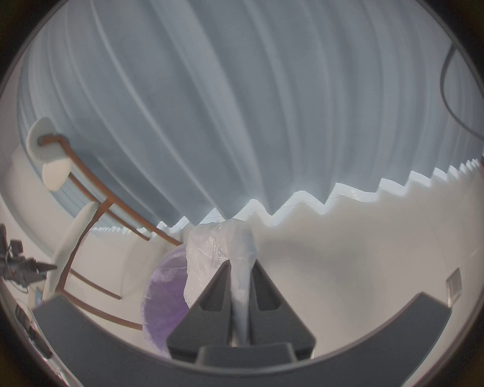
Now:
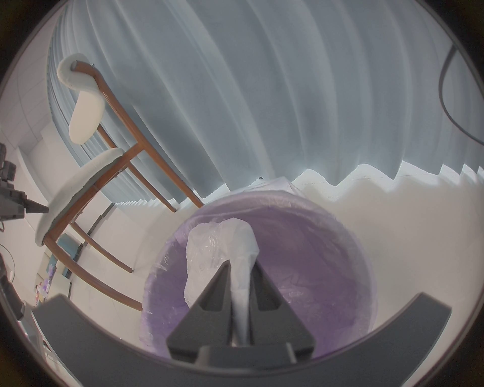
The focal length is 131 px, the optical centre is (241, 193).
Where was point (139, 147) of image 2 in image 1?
[110, 201]
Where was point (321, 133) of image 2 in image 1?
[252, 178]
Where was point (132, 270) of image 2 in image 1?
[120, 297]
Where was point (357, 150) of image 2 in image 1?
[288, 183]
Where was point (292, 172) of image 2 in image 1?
[237, 203]
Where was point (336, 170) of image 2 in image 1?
[268, 204]
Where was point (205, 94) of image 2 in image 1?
[156, 150]
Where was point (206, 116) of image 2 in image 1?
[159, 168]
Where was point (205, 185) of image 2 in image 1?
[168, 219]
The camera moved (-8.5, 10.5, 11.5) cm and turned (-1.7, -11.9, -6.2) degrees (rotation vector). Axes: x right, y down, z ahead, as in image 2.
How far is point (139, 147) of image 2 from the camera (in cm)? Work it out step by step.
Match in image 1: (110, 201)
Lens distortion: too large to triangulate
Depth by eye ≈ 31.6 cm
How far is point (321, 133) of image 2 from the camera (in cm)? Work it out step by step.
Match in image 1: (252, 178)
Lens distortion: too large to triangulate
Depth by eye ≈ 30.1 cm
